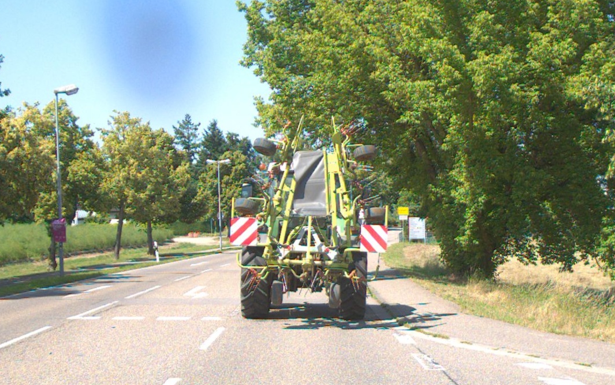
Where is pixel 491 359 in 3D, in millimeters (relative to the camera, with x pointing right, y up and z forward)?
(2338, -2011, 11723)

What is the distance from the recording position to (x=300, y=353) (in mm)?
11714

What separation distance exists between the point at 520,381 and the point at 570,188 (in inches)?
736

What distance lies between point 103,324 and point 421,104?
1124 cm

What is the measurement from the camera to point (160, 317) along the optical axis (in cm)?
1682

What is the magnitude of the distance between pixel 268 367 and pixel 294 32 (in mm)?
20267

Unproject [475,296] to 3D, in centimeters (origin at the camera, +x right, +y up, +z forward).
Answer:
(408, -240, 2249)

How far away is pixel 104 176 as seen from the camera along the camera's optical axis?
2303 inches

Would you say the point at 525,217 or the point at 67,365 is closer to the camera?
the point at 67,365

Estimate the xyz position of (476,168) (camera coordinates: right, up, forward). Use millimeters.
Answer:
(4446, 594, 24533)

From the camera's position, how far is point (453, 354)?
11951mm

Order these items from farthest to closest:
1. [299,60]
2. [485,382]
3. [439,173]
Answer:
[299,60] → [439,173] → [485,382]

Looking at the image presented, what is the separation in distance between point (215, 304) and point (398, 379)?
1021 cm

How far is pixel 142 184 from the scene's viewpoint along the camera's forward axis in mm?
58313

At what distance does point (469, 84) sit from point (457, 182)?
15.3ft

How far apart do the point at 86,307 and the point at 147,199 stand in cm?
4147

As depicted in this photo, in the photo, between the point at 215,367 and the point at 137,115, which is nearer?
the point at 215,367

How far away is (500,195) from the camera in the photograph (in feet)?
86.2

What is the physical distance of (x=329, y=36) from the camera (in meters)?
31.1

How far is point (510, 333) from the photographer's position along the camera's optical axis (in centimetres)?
1411

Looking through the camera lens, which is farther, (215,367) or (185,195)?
(185,195)

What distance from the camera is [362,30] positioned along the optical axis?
26563mm

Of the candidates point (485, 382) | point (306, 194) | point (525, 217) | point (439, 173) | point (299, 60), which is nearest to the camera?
point (485, 382)
